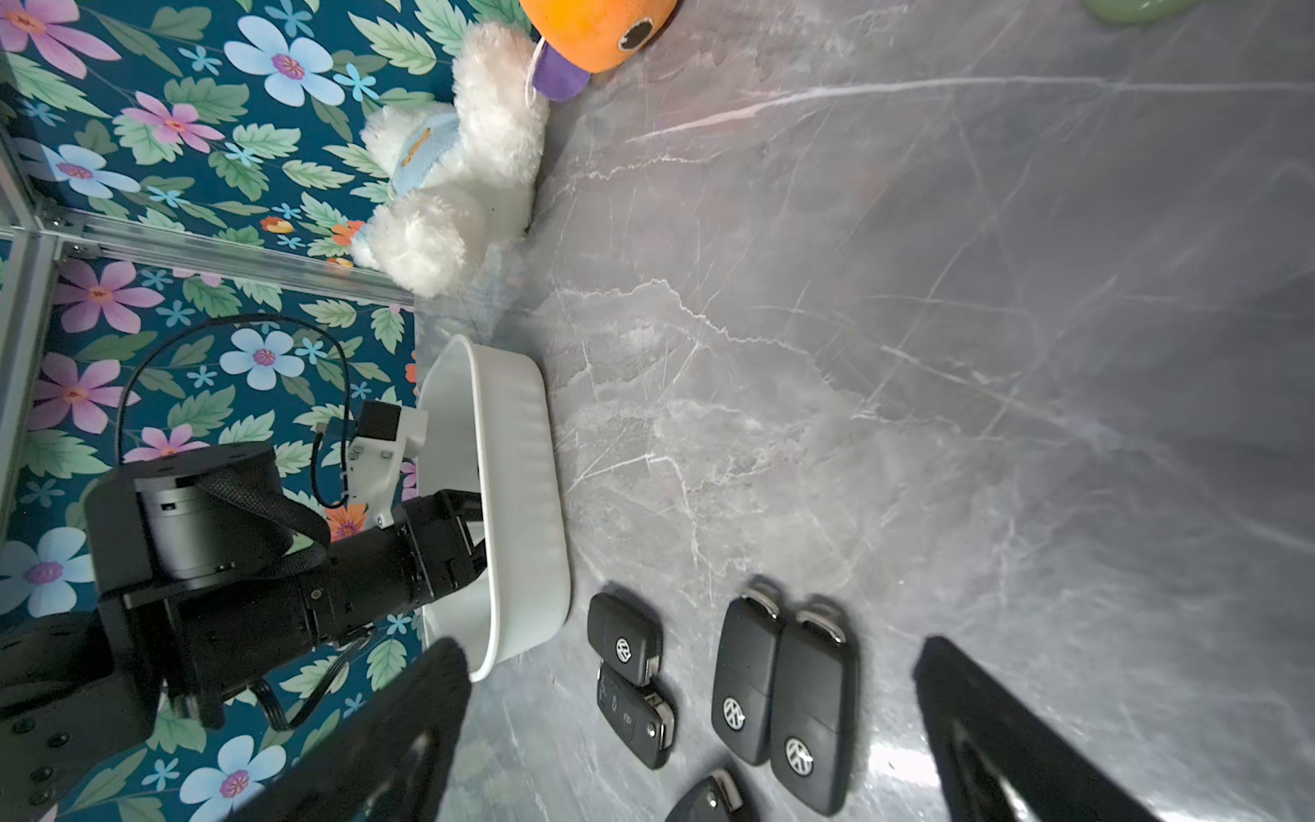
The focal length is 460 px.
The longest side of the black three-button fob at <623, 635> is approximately 0.057 m.
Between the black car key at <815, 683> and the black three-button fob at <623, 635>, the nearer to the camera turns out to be the black car key.
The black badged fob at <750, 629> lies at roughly 0.211 m from the camera.
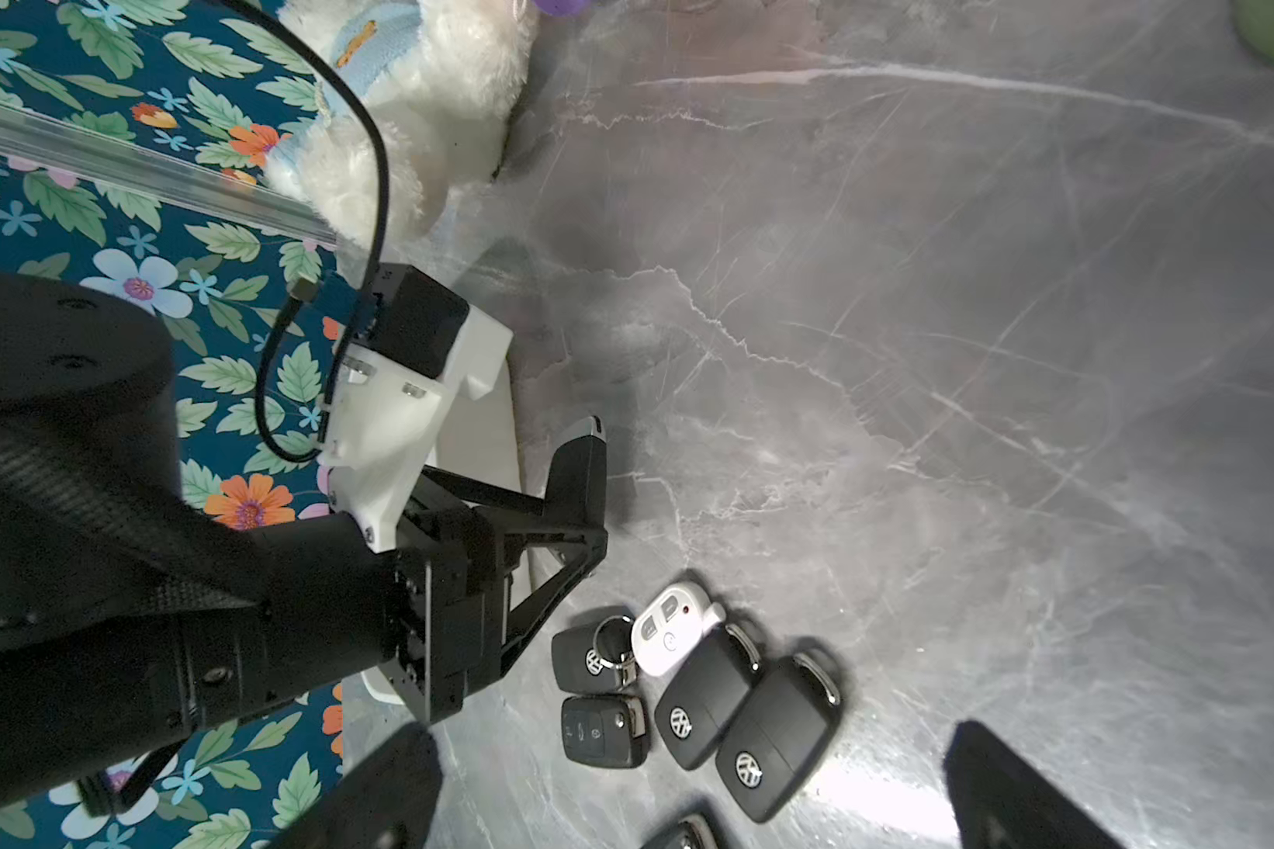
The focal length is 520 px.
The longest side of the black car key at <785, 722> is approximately 0.066 m.
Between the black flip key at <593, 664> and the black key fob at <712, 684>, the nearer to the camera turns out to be the black key fob.
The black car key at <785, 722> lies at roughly 0.206 m from the camera.
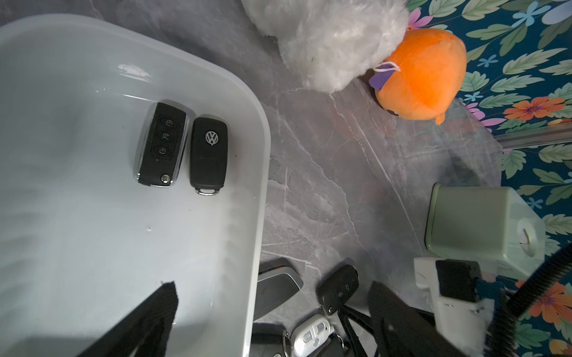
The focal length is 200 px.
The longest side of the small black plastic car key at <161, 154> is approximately 0.067 m.
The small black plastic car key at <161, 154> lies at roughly 0.169 m from the camera.
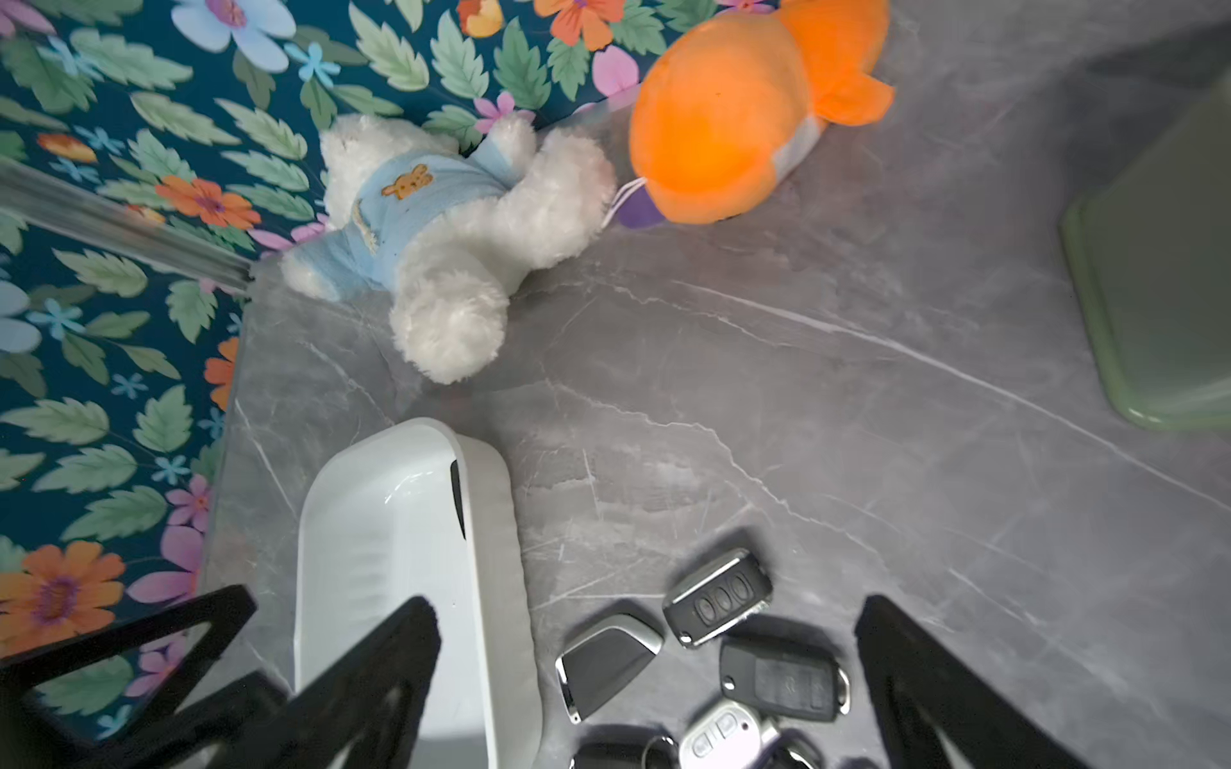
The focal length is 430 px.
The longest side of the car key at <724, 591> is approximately 0.068 m.
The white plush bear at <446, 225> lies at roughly 0.322 m from the camera.
